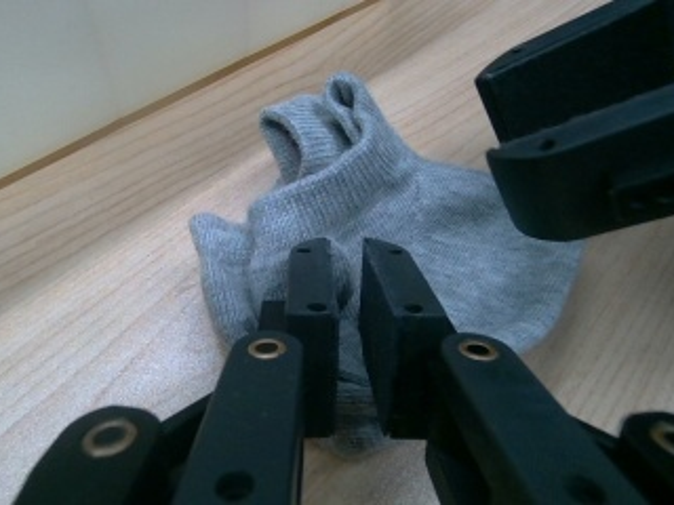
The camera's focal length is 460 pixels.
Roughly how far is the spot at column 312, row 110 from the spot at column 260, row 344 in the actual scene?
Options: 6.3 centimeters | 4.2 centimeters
6.3 centimeters
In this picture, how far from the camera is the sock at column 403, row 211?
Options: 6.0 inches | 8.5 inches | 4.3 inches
4.3 inches
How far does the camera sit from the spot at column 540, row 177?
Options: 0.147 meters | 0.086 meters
0.086 meters
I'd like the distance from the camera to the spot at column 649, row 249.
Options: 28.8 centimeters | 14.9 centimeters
14.9 centimeters
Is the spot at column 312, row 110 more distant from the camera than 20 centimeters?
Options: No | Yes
No
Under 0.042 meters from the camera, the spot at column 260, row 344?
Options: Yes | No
No
